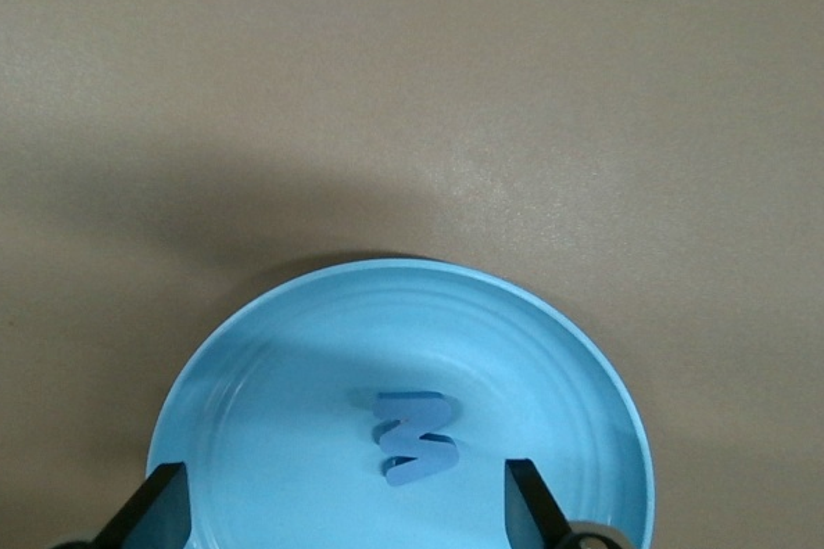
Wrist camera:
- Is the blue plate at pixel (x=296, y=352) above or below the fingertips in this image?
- above
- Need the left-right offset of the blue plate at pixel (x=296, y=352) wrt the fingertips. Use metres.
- left 0.024 m
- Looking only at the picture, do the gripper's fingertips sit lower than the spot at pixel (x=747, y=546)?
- no
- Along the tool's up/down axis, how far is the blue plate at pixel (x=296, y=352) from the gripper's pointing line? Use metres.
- up 0.021 m
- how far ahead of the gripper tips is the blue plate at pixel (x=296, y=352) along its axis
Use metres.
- 0.058 m
